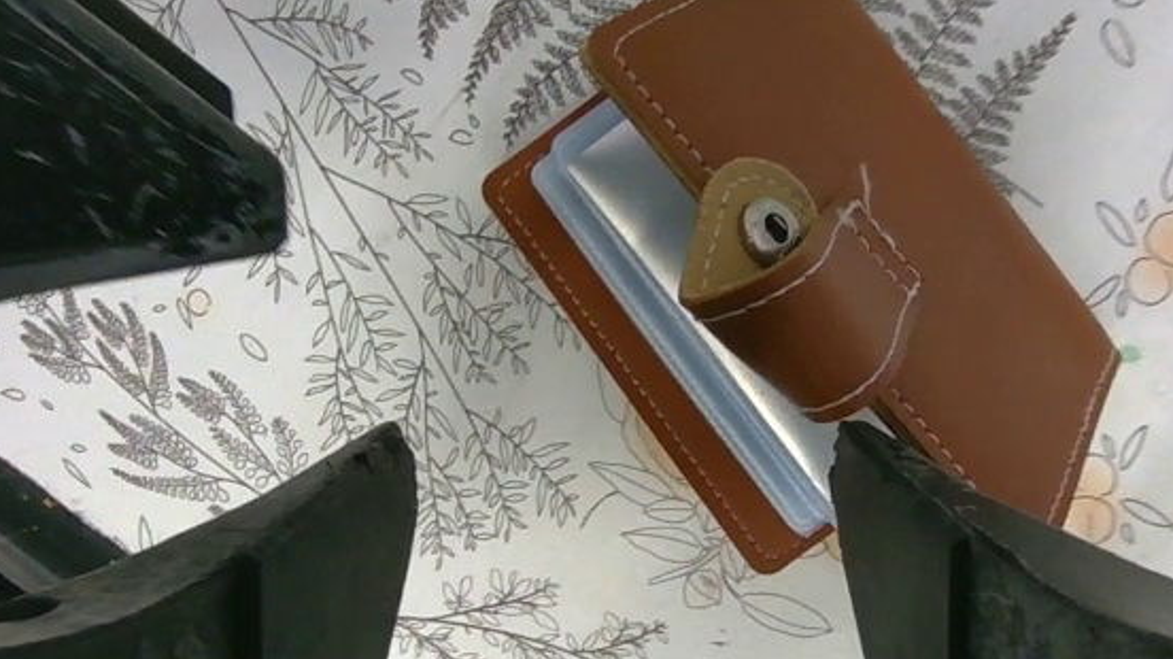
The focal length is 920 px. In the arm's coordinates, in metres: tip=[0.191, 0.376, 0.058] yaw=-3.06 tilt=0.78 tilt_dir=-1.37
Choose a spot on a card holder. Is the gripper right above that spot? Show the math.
Card holder: at (908, 315)
Spot straight below the gripper: (650, 398)
Error right in the image ≈ 0.042 m
Error up in the image ≈ 0.022 m
Image right, in the arm's axes = (cos(yaw), sin(yaw)) = (cos(-3.06), sin(-3.06)) = (-0.997, -0.082)
Image up, in the arm's axes = (-sin(yaw), cos(yaw)) = (0.082, -0.997)
Move = error right × image right + error up × image up = 0.042 × (-0.997, -0.082) + 0.022 × (0.082, -0.997) = (-0.040, -0.025) m
Target = tip + move = (0.191, 0.376) + (-0.040, -0.025) = (0.151, 0.351) m
Length of the move = √((-0.040)² + (-0.025)²) = 0.047 m
Lined up (within 0.02 m)? 0.047 ≥ 0.02, so no
